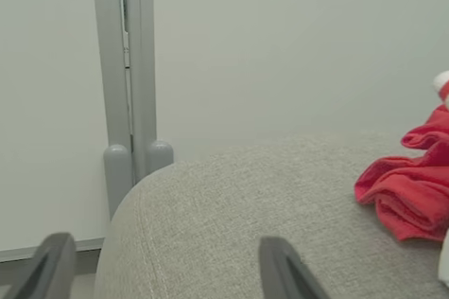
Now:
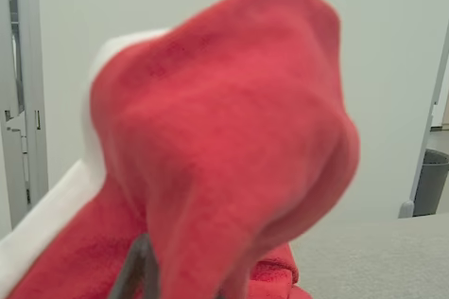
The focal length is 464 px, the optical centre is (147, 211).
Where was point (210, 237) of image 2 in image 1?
moved
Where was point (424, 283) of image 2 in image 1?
out of view
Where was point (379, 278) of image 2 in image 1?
out of view
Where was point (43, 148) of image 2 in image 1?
[153, 1]
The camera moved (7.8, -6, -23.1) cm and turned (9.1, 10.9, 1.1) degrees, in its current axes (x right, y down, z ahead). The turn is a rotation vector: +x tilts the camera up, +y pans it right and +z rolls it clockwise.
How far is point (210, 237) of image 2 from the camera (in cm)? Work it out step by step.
In image 1: it moved, so can't triangulate
Depth: about 7.9 cm
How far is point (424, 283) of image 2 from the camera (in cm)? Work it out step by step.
In image 1: out of view, so can't triangulate
Depth: about 50.1 cm
